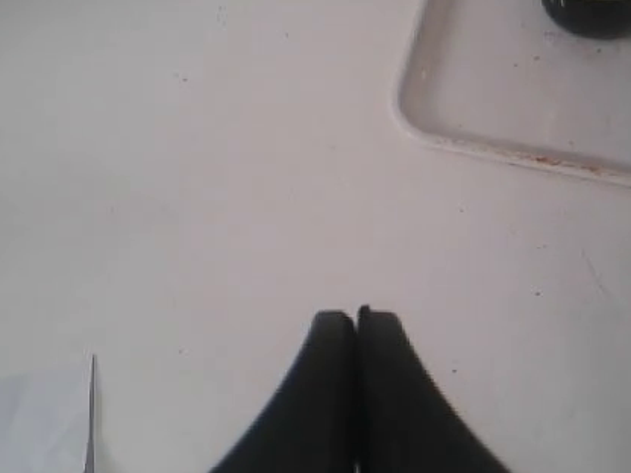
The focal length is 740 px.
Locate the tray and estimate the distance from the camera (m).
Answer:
(592,108), 0.390 m

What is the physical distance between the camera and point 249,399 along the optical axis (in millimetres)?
347

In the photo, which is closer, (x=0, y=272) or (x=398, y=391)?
(x=398, y=391)

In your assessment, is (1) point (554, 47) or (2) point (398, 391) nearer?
(2) point (398, 391)

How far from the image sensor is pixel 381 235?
37.4 cm

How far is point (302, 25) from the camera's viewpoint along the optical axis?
441 millimetres

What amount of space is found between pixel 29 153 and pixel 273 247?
155 mm

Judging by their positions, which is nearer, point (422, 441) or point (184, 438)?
point (422, 441)

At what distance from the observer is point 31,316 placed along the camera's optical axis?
379 millimetres

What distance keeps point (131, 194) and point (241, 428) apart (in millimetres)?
140

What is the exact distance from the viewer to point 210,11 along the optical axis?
455 mm

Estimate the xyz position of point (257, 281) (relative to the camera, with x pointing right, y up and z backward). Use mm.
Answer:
(-29, -22, -372)

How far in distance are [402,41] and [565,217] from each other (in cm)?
14.1

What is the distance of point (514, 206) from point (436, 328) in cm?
7.6

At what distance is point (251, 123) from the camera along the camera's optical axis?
415 millimetres

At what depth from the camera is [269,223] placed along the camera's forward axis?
385mm

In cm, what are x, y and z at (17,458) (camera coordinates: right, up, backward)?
(-13.1, -9.7, -34.9)

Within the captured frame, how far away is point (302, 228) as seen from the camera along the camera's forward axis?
1.253 ft
